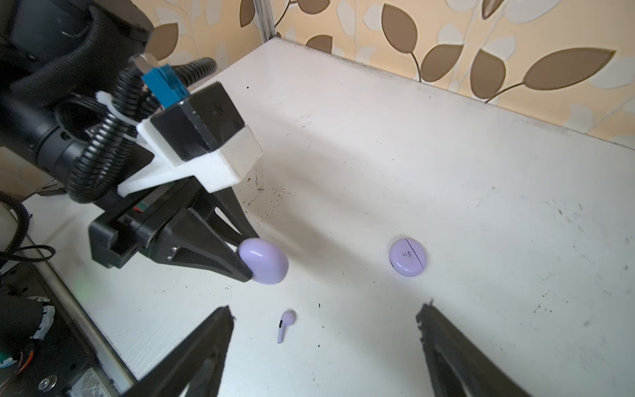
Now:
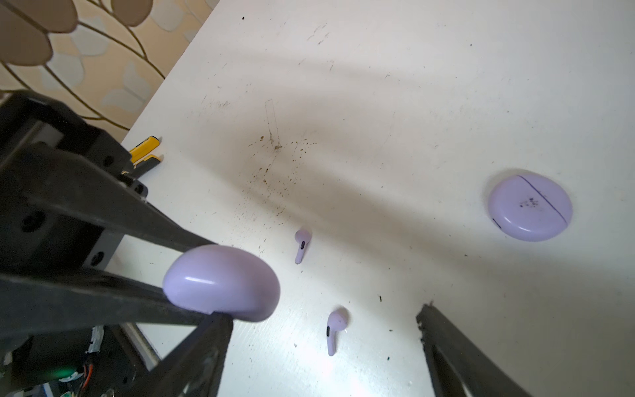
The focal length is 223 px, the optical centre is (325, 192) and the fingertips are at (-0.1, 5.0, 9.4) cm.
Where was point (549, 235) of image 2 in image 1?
[415, 273]
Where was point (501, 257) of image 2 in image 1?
[391, 285]
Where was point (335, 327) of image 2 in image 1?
[286, 321]
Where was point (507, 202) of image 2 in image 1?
[397, 252]
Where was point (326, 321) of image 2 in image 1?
[279, 317]
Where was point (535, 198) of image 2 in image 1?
[410, 252]
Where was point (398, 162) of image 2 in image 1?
[343, 218]
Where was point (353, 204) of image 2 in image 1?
[311, 240]
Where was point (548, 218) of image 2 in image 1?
[414, 264]
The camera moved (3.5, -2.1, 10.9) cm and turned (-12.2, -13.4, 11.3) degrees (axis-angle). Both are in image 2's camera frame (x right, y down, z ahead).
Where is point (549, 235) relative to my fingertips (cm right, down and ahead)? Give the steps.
Match in image 1: (415, 273)
Lens distortion: small
Without the rotation = (415, 273) rotated by (12.2, 13.4, -11.3) degrees = (488, 204)
Disparity in x = 488 - 549 = -61 px
Pixels from centre = 488 - 325 = 163 px
Depth = (focal length * move right - pixels from centre * move ahead) / disparity = (223 * 3.5 - 163 * 10.9) / (-61) = (780.5 - 1776.7) / (-61) = -996.2 / (-61) = 16.3 cm
Right of the camera: about 16.4 cm
Down from the camera: about 2.9 cm
Offset = (right, down, depth) - fingertips = (16.4, 2.9, 16.3) - (-0.1, 5.0, 9.4) = (16.5, -2.1, 6.9) cm
Between the fingers? no
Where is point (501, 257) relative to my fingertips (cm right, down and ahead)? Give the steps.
Match in image 1: (391, 285)
Lens distortion: small
Without the rotation = (391, 285) rotated by (12.2, 13.4, -11.3) degrees = (461, 220)
Disparity in x = 461 - 501 = -40 px
Pixels from centre = 461 - 325 = 136 px
Depth = (focal length * move right - pixels from centre * move ahead) / disparity = (223 * 3.5 - 136 * 10.9) / (-40) = (780.5 - 1482.4) / (-40) = -701.9 / (-40) = 17.5 cm
Right of the camera: about 13.8 cm
Down from the camera: about 4.8 cm
Offset = (right, down, depth) - fingertips = (13.8, 4.8, 17.5) - (-0.1, 5.0, 9.4) = (13.9, -0.2, 8.1) cm
Between the fingers? no
